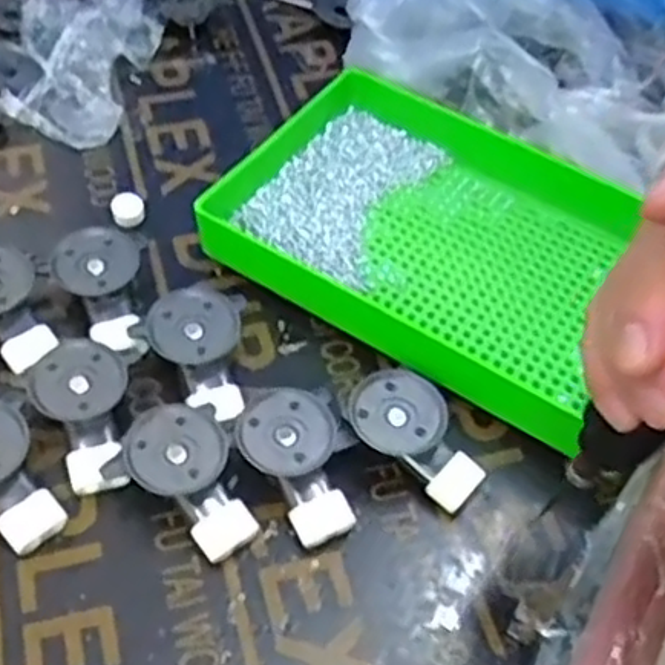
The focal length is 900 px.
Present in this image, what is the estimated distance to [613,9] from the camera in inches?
22.38

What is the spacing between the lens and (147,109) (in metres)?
0.568

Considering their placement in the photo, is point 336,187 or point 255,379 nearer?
point 255,379

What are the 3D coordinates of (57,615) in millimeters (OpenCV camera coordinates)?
(-113, 117, 363)

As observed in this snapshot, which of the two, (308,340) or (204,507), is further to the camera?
(308,340)

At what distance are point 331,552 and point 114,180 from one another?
0.866 feet

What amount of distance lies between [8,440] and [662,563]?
287mm

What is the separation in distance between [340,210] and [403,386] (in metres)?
0.127

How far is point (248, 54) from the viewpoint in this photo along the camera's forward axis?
0.604m

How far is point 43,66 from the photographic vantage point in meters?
0.574

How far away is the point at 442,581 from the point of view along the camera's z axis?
38.2 cm

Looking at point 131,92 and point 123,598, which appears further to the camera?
point 131,92

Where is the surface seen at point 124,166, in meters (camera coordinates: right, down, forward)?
(-0.122, -0.097, 0.537)

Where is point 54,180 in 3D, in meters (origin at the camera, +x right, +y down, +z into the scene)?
(-0.160, -0.087, 0.524)

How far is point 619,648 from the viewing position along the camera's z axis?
0.360 m

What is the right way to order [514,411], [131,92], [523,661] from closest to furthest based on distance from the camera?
[523,661], [514,411], [131,92]

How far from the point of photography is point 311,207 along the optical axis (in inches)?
19.51

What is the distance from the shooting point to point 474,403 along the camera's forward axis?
431 millimetres

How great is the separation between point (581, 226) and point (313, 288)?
16.1cm

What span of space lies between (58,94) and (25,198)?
0.298 ft

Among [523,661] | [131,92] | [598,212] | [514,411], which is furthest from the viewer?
[131,92]

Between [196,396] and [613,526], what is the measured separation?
0.198m

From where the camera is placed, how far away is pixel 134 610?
1.204ft
